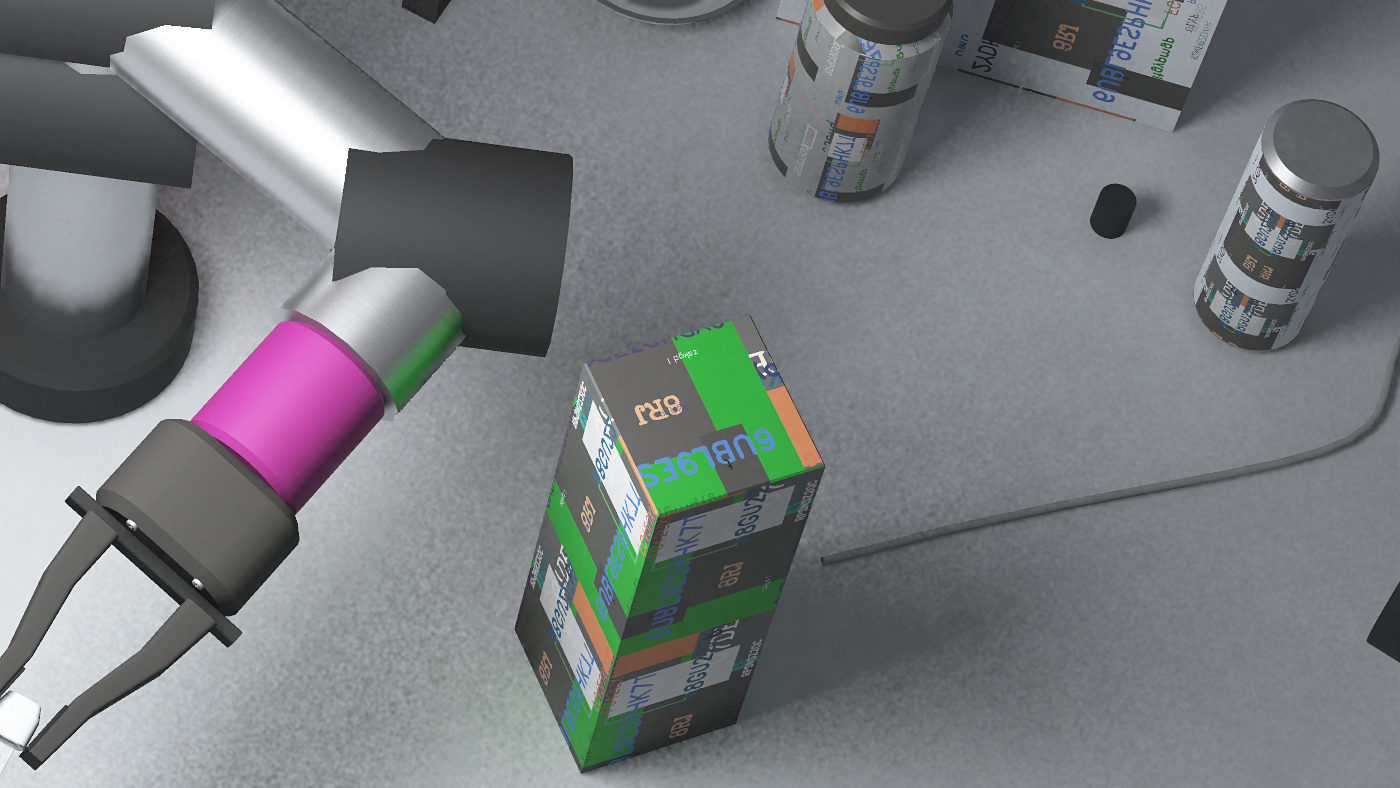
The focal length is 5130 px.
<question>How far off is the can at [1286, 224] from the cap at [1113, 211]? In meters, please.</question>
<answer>Around 0.12 metres.</answer>
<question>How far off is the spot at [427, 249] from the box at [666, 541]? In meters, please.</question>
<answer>Around 0.15 metres.</answer>
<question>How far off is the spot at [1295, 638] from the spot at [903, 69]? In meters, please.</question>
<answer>Around 0.30 metres.</answer>
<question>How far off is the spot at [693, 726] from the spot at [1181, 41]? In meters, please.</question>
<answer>Around 0.41 metres.</answer>
